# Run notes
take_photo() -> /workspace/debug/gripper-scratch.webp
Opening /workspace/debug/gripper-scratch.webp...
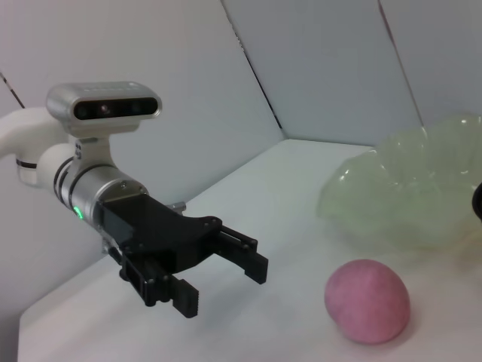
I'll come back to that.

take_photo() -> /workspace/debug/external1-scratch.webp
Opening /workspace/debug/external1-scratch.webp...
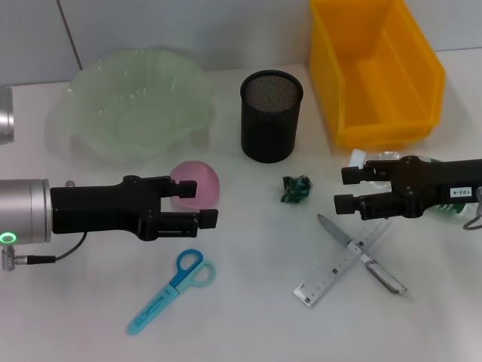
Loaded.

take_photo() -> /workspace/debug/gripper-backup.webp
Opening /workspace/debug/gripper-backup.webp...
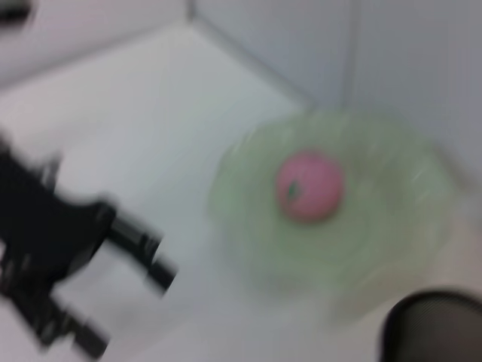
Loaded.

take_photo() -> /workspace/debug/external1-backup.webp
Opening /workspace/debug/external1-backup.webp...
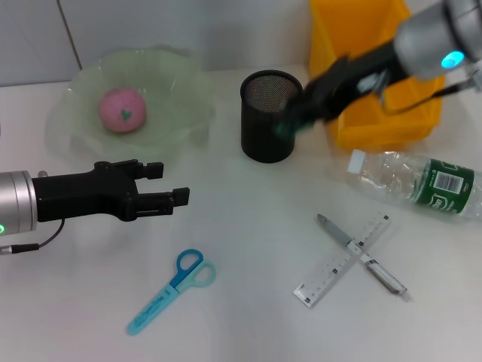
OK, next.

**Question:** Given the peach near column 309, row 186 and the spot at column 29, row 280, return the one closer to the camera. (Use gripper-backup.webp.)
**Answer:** The spot at column 29, row 280

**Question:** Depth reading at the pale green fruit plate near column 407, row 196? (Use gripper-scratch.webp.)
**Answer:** Approximately 0.539m

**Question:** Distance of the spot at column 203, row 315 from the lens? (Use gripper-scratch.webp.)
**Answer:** Approximately 0.533m

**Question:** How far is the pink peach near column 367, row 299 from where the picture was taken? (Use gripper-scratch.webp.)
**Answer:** Approximately 0.357m

